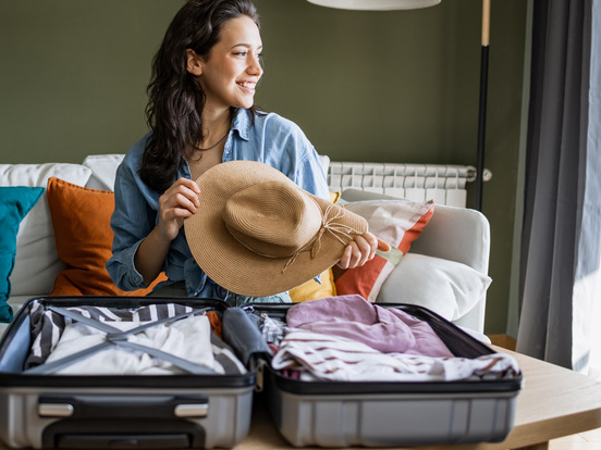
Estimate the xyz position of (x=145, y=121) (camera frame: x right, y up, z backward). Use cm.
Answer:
(-65, 44, -291)

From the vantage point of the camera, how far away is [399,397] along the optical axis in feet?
2.38

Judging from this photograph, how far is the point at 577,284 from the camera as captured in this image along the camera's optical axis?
101 inches

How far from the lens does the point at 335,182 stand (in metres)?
3.07

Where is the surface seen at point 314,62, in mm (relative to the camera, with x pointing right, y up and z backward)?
(59, 721, -3108)

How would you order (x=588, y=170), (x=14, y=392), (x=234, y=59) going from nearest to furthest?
(x=14, y=392) → (x=234, y=59) → (x=588, y=170)

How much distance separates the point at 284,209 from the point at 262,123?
419 millimetres

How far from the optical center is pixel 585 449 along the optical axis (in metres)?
2.22

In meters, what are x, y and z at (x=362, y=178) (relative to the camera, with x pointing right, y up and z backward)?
(0.27, 0.20, -3.08)

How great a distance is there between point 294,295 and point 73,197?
2.48ft

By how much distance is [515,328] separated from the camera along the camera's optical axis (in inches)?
130

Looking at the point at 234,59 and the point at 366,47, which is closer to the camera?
the point at 234,59

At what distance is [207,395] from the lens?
27.5 inches

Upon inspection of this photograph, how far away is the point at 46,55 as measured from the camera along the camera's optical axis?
274 centimetres

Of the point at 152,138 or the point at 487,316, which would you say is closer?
the point at 152,138

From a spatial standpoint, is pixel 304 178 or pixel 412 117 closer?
pixel 304 178

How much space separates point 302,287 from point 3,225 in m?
0.89

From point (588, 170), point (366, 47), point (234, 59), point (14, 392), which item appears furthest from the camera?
point (366, 47)

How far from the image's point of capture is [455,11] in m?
3.24

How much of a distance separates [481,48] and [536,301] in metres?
1.08

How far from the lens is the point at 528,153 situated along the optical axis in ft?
10.2

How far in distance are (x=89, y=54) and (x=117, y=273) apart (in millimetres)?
1648

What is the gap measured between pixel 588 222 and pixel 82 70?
6.62 feet
